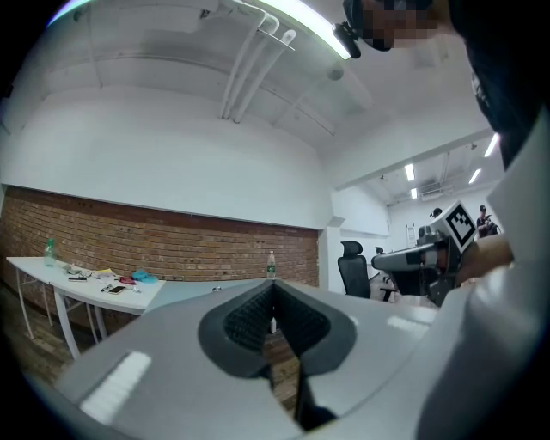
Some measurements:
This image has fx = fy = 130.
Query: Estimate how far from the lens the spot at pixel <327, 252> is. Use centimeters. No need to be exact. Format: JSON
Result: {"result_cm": 186}
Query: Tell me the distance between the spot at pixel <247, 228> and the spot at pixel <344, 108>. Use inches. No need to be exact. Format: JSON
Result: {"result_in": 94}
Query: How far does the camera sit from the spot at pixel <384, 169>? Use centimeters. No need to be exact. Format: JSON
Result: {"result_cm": 132}
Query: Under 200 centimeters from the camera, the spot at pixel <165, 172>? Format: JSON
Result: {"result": true}
